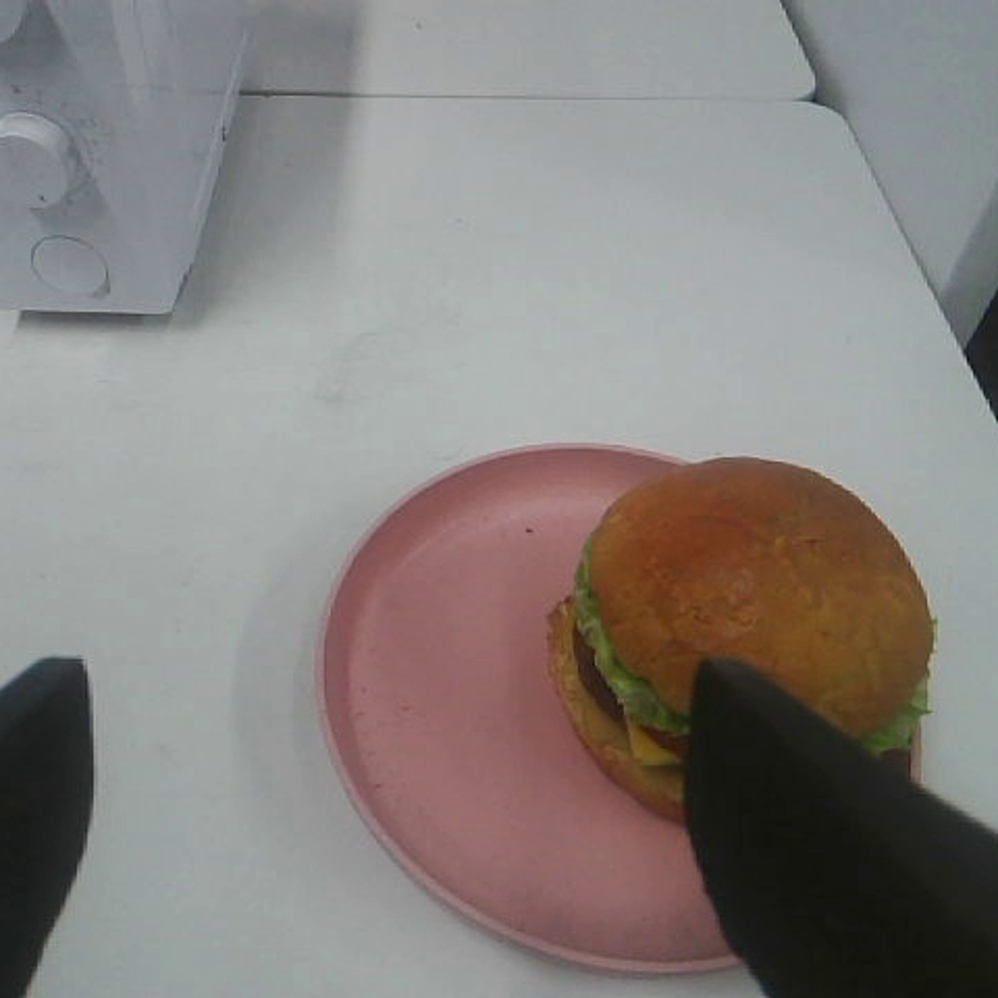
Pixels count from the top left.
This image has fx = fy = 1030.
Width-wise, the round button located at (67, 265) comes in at 4 cm.
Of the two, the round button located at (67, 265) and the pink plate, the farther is the round button.
